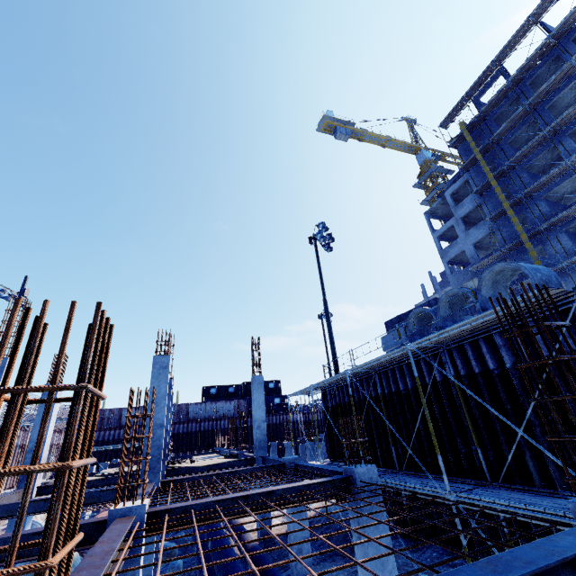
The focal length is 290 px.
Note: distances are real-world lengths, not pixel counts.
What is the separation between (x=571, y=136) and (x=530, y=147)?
3.42 meters

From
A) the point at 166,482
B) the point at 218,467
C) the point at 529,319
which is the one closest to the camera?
the point at 529,319

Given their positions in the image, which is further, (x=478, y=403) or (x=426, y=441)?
(x=426, y=441)

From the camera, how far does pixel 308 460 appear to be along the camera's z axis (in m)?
20.7

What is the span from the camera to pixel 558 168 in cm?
2562

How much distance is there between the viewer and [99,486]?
12.8 metres

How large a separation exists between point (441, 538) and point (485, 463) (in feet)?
22.5

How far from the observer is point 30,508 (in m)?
8.40

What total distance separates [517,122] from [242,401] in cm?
4715

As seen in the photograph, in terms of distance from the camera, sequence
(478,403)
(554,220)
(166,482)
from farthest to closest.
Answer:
1. (554,220)
2. (166,482)
3. (478,403)

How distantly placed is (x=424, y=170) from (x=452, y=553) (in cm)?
6208

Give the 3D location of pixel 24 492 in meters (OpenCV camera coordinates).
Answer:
(-1.32, 1.02, 1.44)

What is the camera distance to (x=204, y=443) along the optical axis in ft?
117

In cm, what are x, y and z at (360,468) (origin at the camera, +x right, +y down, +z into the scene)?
(170, 425, 678)

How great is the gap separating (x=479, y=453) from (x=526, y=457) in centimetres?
121

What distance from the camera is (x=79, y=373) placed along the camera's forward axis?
2102 millimetres

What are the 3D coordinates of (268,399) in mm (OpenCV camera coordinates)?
(-2881, 16547, 42875)

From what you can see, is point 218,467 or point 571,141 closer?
point 218,467

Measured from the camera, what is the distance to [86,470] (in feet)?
6.18

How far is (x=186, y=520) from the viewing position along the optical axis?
200 inches

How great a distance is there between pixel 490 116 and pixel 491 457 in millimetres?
39971

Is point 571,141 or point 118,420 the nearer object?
point 571,141

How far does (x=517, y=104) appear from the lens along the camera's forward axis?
107 ft
